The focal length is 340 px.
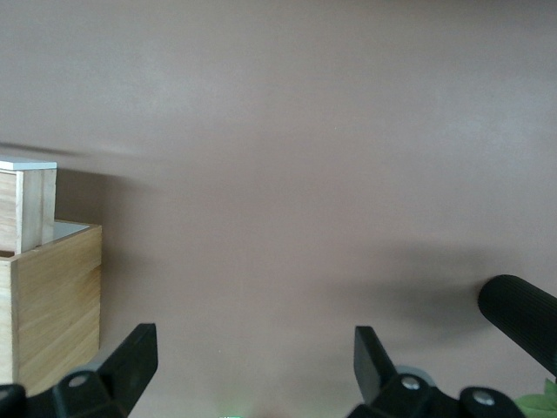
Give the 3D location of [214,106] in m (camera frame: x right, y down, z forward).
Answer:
(-0.112, -0.175, 0.569)

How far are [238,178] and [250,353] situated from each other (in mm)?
340

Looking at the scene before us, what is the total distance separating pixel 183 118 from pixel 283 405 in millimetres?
583

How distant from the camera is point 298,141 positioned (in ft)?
1.894

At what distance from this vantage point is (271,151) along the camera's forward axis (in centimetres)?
58.1

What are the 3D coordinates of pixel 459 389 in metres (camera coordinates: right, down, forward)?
(0.353, 0.355, 0.660)

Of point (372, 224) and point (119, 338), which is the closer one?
point (372, 224)

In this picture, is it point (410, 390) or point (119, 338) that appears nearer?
point (410, 390)

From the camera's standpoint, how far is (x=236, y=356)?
0.654 meters

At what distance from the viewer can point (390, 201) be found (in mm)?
593

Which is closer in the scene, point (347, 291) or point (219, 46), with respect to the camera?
point (219, 46)

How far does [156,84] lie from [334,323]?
0.533 meters

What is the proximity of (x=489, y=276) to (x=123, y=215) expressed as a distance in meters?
0.680

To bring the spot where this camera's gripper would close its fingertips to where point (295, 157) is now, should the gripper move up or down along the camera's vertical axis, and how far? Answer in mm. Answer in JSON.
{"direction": "up", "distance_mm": 151}

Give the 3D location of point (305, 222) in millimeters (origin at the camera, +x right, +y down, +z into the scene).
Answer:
(44, 22, 603)

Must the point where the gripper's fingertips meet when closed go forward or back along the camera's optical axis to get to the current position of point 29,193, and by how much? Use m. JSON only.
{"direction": "forward", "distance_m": 0.275}

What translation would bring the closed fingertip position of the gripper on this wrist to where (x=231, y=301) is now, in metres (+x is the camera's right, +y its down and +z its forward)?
(-0.081, 0.112, 0.470)

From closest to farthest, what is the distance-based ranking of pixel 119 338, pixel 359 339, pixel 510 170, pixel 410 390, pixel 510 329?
1. pixel 410 390
2. pixel 359 339
3. pixel 510 329
4. pixel 510 170
5. pixel 119 338

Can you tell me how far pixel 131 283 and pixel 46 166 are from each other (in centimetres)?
26.3

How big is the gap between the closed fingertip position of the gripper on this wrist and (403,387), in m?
0.079

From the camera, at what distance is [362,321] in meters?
0.636

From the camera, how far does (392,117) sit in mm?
567

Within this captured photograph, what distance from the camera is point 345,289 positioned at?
625mm

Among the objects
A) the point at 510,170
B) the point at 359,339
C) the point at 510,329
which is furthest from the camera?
the point at 510,170

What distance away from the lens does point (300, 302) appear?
0.631 m

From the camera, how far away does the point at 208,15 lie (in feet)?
1.782

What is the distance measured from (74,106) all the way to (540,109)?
2.593 ft
